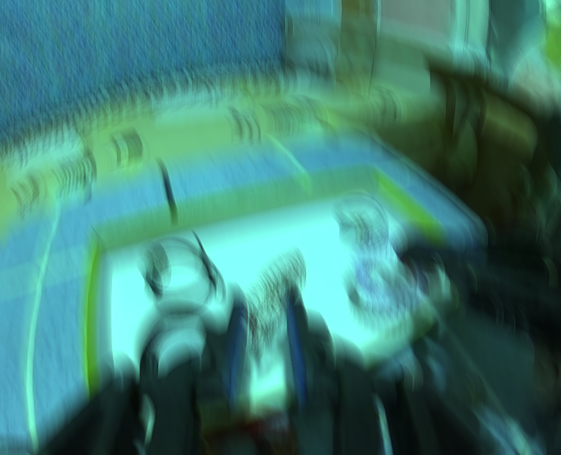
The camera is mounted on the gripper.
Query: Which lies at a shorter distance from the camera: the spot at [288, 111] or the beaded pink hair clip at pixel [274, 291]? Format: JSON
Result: {"value": "beaded pink hair clip at pixel [274, 291]"}
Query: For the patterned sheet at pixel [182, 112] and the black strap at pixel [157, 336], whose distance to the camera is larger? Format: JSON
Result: {"value": "patterned sheet"}
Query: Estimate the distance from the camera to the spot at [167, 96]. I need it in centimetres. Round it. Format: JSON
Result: {"value_cm": 89}
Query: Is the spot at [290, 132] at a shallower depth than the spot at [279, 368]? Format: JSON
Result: {"value": false}
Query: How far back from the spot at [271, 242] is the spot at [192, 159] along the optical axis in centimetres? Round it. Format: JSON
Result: {"value_cm": 26}
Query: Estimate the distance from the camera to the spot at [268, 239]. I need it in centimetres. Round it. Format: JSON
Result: {"value_cm": 23}
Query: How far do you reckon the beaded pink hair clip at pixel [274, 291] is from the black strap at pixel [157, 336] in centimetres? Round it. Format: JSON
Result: {"value_cm": 8}
